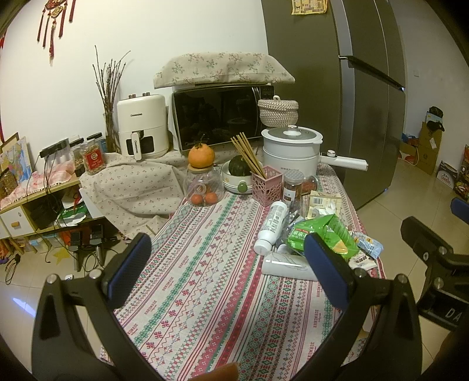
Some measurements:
> What is the distance between the camera and the dark fridge at (344,58) in centimeters? No need to be exact.
around 45 cm
> Estimate the milky white plastic bottle at (271,230)'s real width, not how big it looks in the image. [centimeters] No need to be exact.
around 5 cm
> How far into the scene is the milky white plastic bottle at (271,230), counting from the camera in centimeters? No need to be exact.
around 40 cm
